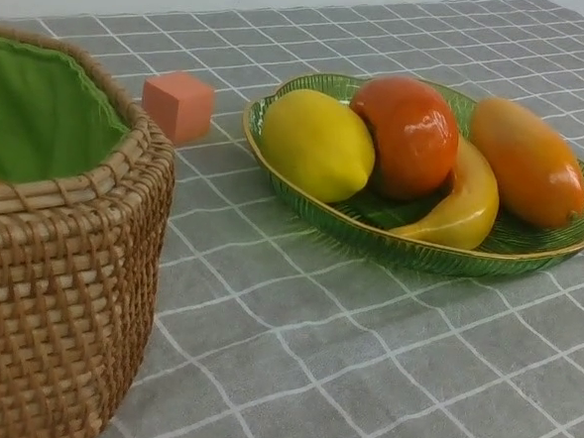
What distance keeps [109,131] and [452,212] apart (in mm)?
236

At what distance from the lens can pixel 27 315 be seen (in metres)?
0.312

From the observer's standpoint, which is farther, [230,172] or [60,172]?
[230,172]

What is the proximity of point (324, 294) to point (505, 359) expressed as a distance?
0.333 ft

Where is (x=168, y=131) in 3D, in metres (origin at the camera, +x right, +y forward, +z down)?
(-0.083, 0.604, -0.059)

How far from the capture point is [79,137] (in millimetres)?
403

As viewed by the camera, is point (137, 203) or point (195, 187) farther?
point (195, 187)

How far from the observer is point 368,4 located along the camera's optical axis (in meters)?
0.962

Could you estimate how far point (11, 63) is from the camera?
1.349 feet

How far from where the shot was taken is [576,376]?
46.6 centimetres

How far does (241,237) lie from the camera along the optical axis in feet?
1.713

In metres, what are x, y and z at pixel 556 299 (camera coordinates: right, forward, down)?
(0.156, 0.524, 0.048)

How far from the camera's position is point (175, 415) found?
1.298ft

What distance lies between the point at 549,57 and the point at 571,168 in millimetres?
379

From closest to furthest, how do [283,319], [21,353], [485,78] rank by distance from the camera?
[21,353] → [283,319] → [485,78]

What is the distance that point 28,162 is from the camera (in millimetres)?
427

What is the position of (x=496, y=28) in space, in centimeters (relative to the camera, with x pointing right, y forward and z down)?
(22.4, 97.2, -21.0)

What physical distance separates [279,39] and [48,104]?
43.4cm

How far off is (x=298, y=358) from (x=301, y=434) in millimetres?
49

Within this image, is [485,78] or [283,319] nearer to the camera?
[283,319]

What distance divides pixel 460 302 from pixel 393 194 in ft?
0.336

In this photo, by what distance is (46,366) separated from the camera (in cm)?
32.9

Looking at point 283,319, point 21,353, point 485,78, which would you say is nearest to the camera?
point 21,353
